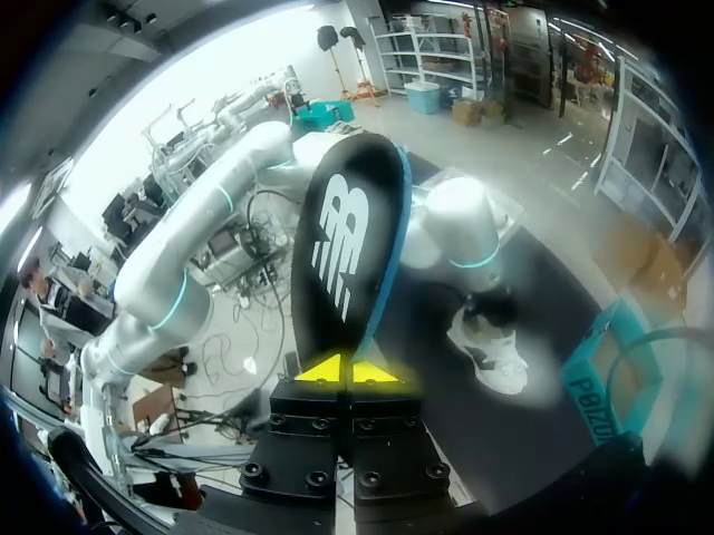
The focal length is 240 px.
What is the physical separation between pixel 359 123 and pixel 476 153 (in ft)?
6.756

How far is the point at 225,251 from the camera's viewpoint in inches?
71.29

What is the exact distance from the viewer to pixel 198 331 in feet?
1.062

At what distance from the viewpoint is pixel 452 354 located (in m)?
0.575

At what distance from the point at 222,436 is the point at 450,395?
168.2 centimetres

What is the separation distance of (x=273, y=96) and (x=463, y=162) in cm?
316.1

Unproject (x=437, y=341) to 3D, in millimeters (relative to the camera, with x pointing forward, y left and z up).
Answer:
(609, -248, -201)

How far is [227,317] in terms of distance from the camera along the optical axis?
73.20 inches

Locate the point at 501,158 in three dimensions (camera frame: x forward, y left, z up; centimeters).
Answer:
(208.8, -176.0, 129.2)

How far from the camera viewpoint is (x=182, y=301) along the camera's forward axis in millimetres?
294

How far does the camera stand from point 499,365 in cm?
45.7

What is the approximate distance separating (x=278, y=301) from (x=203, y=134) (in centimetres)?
140.2

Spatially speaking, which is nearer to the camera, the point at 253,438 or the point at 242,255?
the point at 253,438

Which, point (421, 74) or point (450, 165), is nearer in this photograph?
point (450, 165)

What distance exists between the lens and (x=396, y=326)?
67.1cm

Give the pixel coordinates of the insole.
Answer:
(345, 252)

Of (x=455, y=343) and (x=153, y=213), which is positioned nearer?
(x=455, y=343)

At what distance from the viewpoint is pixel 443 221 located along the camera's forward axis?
0.309 meters
